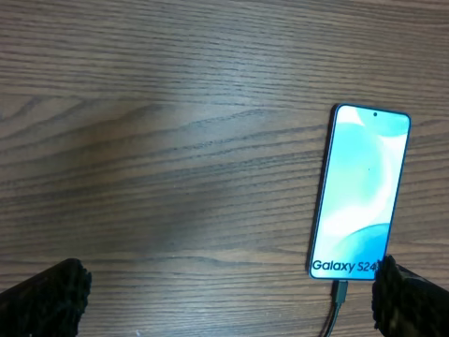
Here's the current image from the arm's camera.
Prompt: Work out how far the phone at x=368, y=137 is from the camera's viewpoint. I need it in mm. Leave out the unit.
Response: 265

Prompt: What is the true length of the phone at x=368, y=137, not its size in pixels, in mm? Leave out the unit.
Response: 157

